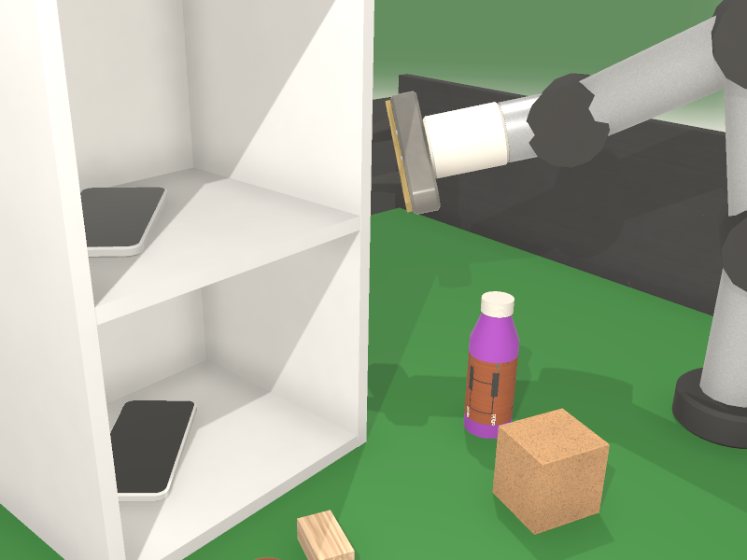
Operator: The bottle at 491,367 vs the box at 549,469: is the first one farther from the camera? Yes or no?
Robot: yes
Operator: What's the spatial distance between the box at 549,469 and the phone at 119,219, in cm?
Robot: 38.6
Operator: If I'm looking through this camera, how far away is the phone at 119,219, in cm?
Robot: 63.4
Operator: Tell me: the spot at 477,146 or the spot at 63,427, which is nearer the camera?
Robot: spot at 63,427
